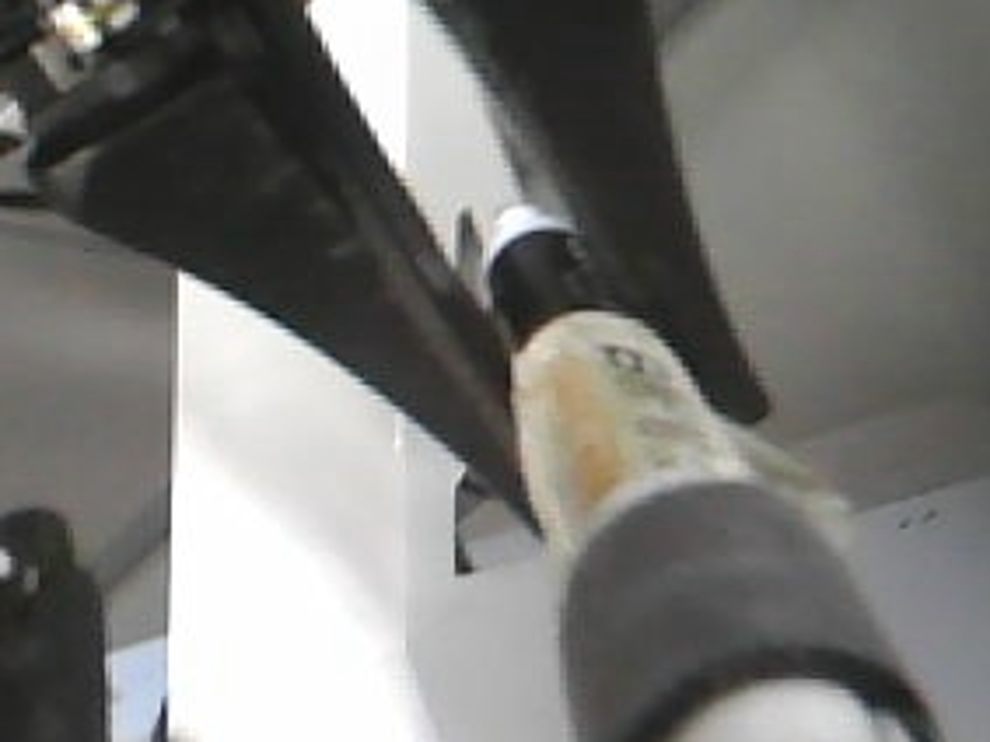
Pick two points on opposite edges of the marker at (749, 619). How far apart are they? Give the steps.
Real span ≈ 2.0 cm
Endpoints: (562, 661), (863, 595)
Apparent span = √((863 − 562)² + (661 − 595)²) = 308 px
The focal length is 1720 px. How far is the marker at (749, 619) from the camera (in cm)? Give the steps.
Depth = focal length × real span ÷ apparent span = 1720 × 2.0 ÷ 308 = 11.2 cm
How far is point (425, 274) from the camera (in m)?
0.171
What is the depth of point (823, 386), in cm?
117.4
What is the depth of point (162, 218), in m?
0.159
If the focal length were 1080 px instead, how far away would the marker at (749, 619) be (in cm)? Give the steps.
Depth = focal length × real span ÷ apparent span = 1080 × 2.0 ÷ 308 = 7.0 cm
